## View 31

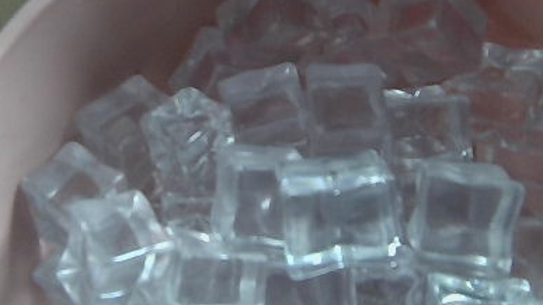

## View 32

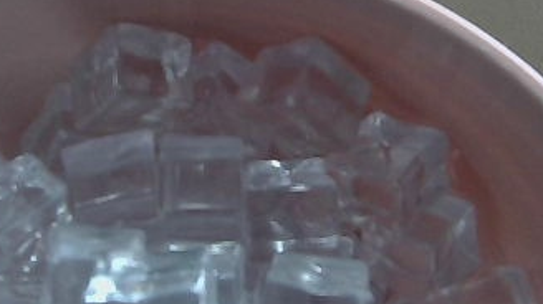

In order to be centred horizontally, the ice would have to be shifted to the right.
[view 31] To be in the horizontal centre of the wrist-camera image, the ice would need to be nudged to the left.
